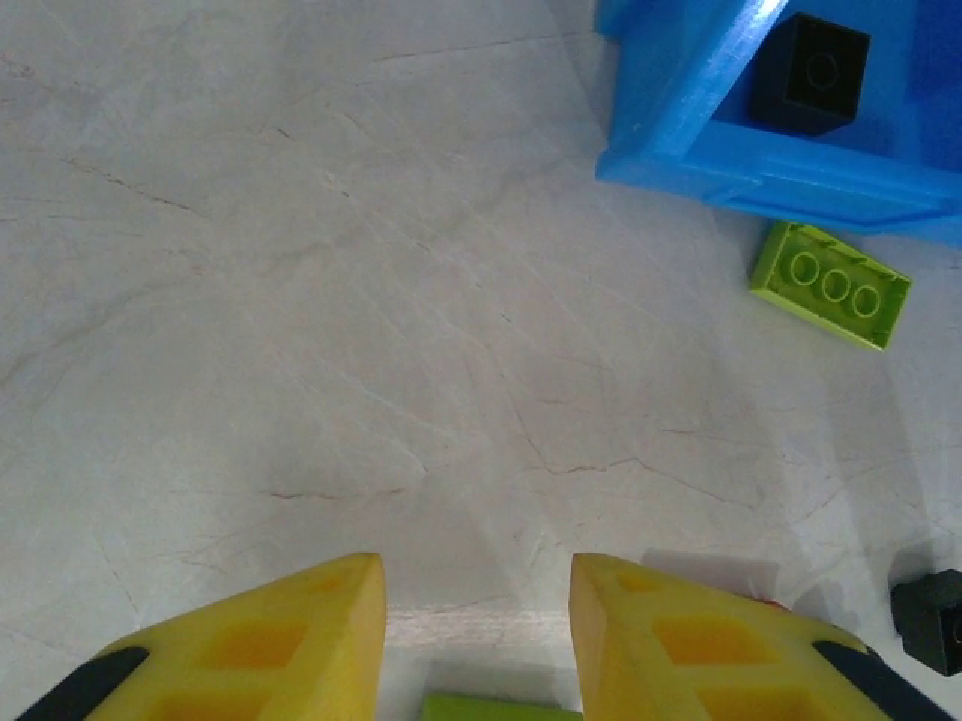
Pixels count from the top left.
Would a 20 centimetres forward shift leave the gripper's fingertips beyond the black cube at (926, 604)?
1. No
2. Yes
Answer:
2.
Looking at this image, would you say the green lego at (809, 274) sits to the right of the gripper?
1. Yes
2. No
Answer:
1.
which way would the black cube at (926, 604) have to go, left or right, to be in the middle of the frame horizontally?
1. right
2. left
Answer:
2.
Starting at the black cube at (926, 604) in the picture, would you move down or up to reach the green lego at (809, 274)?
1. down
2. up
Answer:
2.
